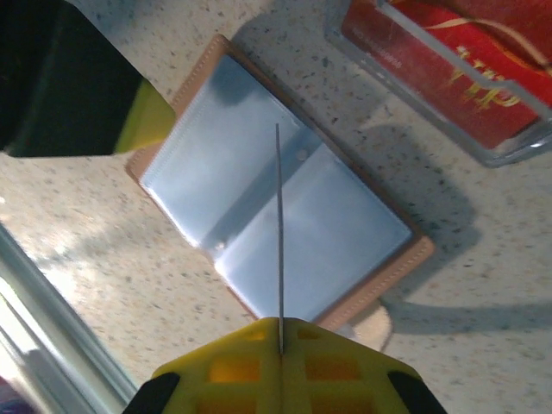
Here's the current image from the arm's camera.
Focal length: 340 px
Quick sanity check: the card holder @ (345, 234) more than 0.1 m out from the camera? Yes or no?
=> yes
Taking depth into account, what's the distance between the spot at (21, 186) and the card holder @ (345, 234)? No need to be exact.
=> My estimate is 0.26 m.
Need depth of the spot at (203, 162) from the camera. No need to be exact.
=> 0.19 m.
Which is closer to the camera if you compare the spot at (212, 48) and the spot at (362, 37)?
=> The spot at (362, 37) is the nearer one.
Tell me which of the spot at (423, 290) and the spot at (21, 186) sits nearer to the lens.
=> The spot at (423, 290) is nearer the lens.
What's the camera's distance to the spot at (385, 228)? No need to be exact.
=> Somewhere near 0.16 m.
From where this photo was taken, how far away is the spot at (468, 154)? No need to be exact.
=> 0.15 m or so.
